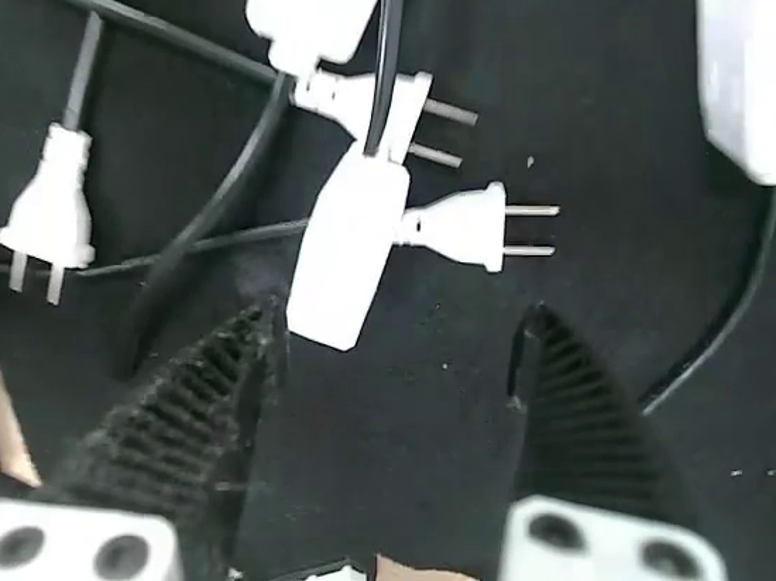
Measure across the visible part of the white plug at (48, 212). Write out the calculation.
Actual size ≈ 2.3 cm
Edge pixels: (18, 197), (89, 232)
Apparent size = sqrt((89 - 18)^2 + (232 - 197)^2) = 79 px
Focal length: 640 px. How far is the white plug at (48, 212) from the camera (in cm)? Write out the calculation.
Depth = focal length * actual size / apparent size = 640 * 2.3 / 79 = 18.6 cm
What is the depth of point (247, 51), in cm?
17.6
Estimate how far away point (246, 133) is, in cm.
18.5
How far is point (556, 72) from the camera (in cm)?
17.4
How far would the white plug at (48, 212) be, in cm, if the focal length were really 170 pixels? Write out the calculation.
Depth = focal length * actual size / apparent size = 170 * 2.3 / 79 = 4.9 cm
